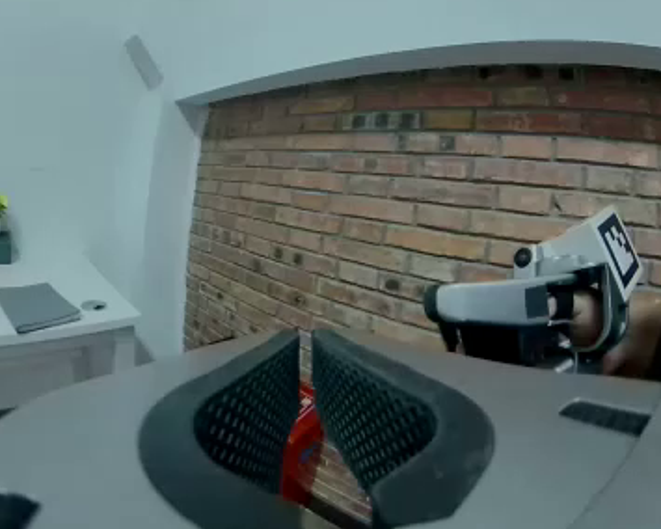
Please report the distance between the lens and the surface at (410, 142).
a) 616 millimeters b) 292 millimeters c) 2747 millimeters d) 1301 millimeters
a
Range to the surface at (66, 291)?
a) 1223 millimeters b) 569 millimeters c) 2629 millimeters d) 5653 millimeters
b
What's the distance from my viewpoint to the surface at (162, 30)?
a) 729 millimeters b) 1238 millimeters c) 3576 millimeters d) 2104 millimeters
a
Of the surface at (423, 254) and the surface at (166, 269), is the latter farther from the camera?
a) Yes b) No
a
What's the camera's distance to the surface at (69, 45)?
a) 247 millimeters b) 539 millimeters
b
